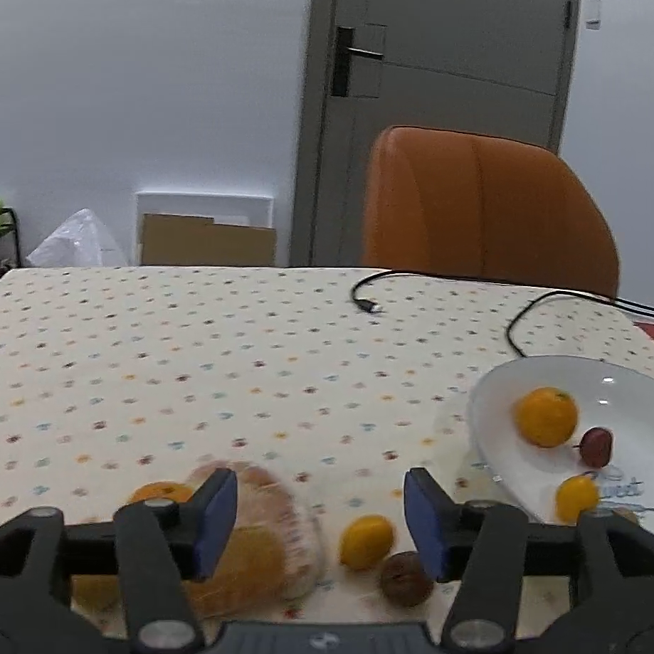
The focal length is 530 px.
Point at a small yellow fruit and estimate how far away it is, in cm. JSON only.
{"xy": [366, 541], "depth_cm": 22.8}
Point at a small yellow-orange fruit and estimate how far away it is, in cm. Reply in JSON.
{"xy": [576, 497], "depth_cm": 25.3}
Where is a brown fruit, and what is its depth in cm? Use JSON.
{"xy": [405, 578], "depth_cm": 20.9}
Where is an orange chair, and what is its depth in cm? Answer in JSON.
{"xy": [486, 214], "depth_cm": 74.3}
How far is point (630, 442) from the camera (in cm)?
32.4
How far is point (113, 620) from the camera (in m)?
0.192
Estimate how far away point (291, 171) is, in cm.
165.3
